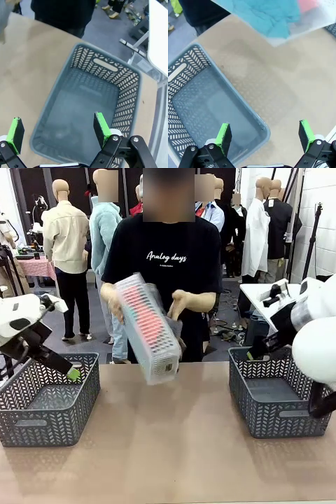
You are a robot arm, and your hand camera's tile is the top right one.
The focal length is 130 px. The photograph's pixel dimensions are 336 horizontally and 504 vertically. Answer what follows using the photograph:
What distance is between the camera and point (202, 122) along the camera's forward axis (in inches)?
14.56

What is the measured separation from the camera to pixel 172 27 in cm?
160.1

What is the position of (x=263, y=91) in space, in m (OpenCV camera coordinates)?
(0.035, 0.023, 0.390)

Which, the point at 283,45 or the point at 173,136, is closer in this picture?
the point at 173,136

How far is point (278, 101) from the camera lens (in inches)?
14.92

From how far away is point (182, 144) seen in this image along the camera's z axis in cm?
28.2

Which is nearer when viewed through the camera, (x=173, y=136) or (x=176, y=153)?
(x=176, y=153)

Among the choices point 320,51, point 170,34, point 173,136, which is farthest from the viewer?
point 170,34

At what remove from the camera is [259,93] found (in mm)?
389

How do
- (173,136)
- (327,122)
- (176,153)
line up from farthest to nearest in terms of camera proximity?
(327,122)
(173,136)
(176,153)

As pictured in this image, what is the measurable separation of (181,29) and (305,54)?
1885 mm

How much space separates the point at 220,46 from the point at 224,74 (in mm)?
113

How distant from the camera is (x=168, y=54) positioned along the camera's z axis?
1.49 meters

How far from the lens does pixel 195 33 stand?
154.1 cm

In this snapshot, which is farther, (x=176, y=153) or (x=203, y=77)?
(x=203, y=77)

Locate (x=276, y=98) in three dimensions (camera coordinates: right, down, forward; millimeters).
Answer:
(75, 43, 382)

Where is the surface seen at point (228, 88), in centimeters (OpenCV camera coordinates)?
(-7.6, 1.3, 39.7)

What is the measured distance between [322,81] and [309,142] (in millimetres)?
357

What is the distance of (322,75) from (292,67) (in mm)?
112

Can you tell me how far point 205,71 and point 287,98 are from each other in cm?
28.4

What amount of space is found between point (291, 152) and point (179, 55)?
42.1 centimetres

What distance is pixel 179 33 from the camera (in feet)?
5.18

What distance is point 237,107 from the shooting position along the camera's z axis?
1.244ft
